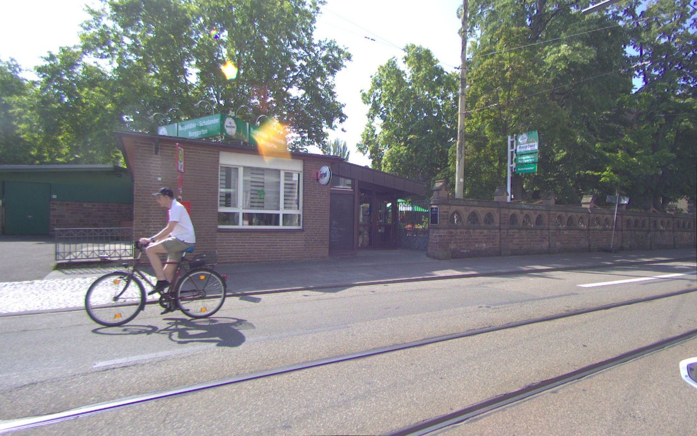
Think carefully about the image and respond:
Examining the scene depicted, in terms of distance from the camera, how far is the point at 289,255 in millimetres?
11635

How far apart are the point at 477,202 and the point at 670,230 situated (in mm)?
18922

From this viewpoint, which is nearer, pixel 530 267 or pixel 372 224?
pixel 530 267

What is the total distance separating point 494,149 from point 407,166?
77.3ft

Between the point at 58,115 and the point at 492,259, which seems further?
the point at 58,115

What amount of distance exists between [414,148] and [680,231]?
22772 millimetres

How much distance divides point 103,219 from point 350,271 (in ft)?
59.2

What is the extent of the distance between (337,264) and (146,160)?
5.97 m

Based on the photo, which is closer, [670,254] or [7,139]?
[670,254]

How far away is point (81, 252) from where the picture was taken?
1051cm

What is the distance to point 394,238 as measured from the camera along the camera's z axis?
15.7 m

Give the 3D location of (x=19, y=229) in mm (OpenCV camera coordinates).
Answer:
(-17515, 426, 18894)

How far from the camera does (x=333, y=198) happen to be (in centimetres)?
1287

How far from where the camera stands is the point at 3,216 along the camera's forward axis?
18582 mm

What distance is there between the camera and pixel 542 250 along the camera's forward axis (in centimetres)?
1686

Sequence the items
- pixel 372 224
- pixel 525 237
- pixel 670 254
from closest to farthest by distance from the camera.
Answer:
pixel 372 224, pixel 525 237, pixel 670 254

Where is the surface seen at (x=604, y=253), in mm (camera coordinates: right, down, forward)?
(12180, 1525, 17190)

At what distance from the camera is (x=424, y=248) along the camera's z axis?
1379 centimetres

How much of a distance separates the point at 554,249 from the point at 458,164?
267 inches

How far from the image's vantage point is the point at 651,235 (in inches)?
895

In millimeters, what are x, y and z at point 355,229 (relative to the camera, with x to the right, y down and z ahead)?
(189, 352, 14681)

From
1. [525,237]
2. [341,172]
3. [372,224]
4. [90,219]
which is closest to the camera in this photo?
[341,172]

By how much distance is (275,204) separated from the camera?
39.1 ft
